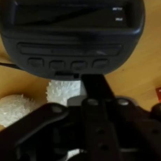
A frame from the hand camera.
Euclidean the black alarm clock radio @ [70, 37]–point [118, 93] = 13.4 cm.
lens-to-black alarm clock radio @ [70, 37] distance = 16.0 cm.
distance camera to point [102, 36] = 16.3 cm.
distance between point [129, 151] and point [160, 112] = 3.1 cm.
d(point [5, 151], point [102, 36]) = 9.8 cm.
